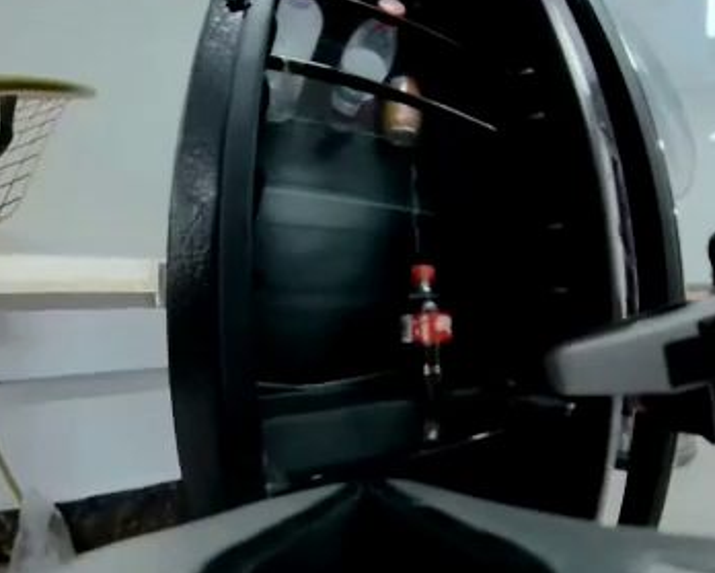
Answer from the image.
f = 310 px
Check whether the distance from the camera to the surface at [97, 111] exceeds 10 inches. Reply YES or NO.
YES
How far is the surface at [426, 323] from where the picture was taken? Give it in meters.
approximately 0.336 meters
